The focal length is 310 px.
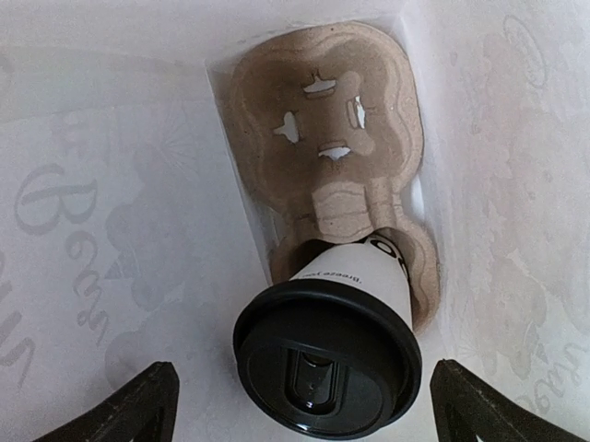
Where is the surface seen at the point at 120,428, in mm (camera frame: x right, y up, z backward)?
(-46, -54, -59)

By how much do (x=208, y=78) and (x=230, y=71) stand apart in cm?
1.7

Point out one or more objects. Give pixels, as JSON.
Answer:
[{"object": "brown cardboard carrier", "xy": [323, 120]}]

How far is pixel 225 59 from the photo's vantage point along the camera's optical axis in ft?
0.691

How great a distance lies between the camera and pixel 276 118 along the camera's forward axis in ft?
0.736

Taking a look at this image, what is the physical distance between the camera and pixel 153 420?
0.078 meters

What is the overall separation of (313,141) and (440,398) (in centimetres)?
19.0

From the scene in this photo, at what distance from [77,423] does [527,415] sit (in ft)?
0.360

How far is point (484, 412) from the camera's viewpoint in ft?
0.201

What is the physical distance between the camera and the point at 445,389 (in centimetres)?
8.4

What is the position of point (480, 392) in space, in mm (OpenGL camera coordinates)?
(49, -47, -66)

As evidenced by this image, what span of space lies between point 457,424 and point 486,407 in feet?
0.073

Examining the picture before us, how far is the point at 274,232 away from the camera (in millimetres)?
248

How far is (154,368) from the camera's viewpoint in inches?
3.33

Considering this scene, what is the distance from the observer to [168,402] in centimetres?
8.8
